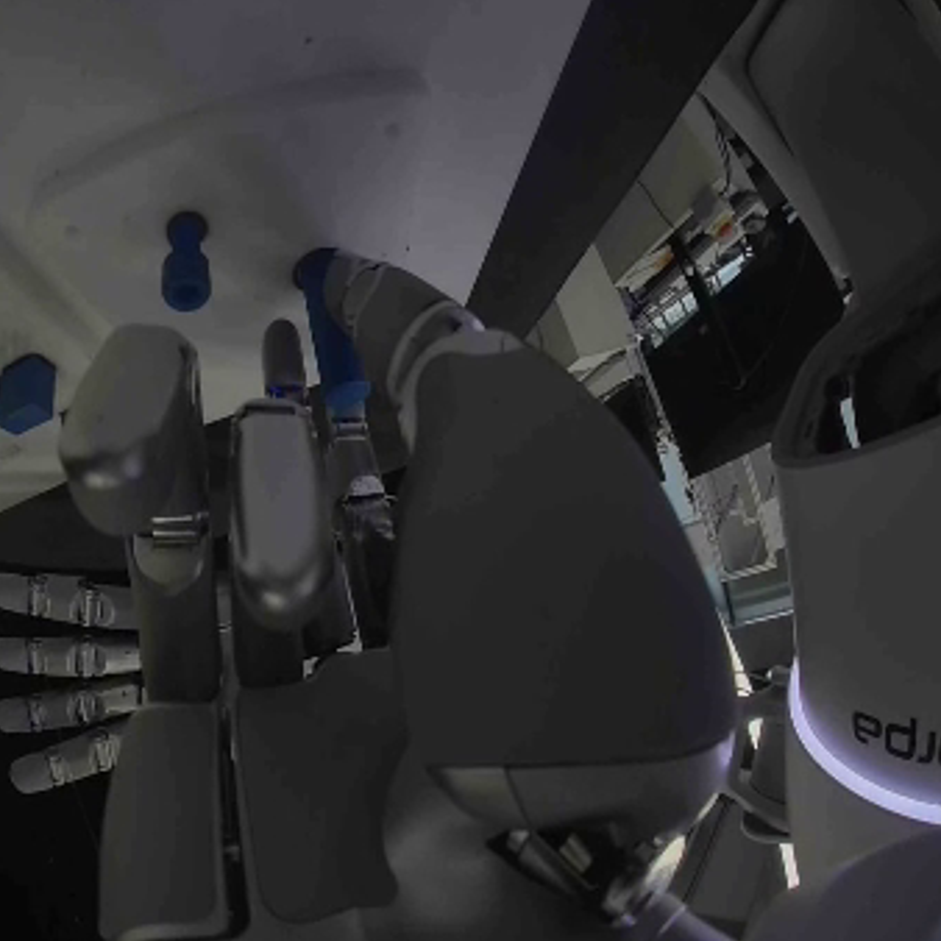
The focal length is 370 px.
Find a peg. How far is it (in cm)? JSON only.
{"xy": [187, 260], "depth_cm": 8.2}
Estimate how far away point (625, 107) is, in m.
0.118
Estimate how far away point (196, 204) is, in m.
0.085
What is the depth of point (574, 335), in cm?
124.7
